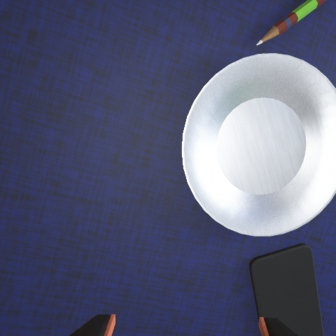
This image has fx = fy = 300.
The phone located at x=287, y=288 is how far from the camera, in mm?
Roughly 307 mm

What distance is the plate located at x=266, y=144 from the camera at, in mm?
Roughly 288 mm

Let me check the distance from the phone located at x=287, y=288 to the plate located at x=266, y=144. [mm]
Roughly 152 mm

